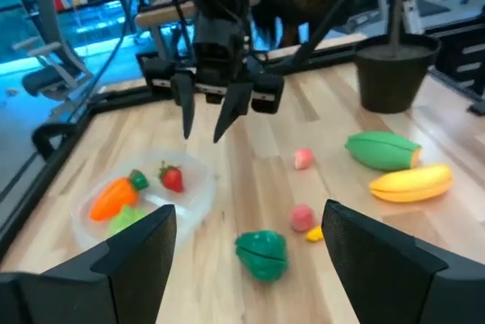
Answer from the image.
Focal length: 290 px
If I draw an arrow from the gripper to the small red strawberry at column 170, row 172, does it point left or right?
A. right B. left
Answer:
B
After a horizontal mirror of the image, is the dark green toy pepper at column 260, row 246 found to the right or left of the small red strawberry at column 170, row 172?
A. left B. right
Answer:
A
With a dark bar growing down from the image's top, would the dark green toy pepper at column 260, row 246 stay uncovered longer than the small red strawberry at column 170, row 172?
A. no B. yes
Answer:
B
